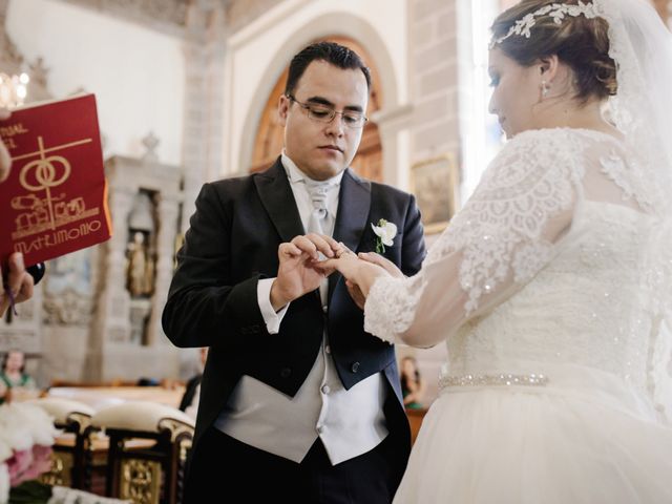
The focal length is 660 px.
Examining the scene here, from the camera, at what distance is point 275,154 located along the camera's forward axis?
379 inches

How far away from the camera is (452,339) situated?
1.68m

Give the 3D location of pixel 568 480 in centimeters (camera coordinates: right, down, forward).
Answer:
(48, 48, 137)

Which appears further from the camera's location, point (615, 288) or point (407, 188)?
point (407, 188)

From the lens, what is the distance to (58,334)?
32.1ft

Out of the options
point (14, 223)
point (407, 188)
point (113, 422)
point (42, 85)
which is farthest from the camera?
point (42, 85)

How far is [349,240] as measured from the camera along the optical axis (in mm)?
1905

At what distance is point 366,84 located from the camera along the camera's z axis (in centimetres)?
203

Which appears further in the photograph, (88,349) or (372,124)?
(88,349)

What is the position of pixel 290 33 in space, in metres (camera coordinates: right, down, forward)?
(-0.64, -3.06, 9.16)

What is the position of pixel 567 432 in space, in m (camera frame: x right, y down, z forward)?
(0.50, 0.39, 1.42)

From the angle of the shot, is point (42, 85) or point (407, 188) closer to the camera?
point (407, 188)

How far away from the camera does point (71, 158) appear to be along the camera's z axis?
1227 mm

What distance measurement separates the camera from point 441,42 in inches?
258

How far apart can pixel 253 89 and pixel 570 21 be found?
28.6ft

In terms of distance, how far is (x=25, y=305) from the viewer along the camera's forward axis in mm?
9305

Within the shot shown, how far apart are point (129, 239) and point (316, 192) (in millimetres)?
9241

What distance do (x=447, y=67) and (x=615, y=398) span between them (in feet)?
17.8

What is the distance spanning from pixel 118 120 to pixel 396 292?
995cm

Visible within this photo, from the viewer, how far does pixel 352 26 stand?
7.90 m

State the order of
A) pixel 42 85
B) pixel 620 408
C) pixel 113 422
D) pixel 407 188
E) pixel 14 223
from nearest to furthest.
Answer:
pixel 14 223 < pixel 620 408 < pixel 113 422 < pixel 407 188 < pixel 42 85

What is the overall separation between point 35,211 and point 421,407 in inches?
167

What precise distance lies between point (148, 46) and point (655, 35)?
10.4m
